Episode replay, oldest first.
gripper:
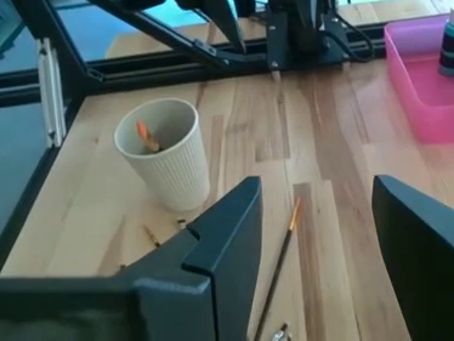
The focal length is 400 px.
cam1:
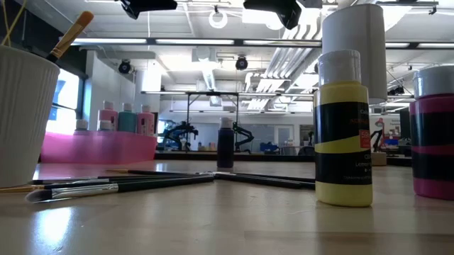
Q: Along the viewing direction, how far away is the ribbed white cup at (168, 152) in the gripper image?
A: 35.9 cm or so.
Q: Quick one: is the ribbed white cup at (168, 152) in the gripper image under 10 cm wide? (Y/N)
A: Y
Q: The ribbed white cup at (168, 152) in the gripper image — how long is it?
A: About 12.2 cm.
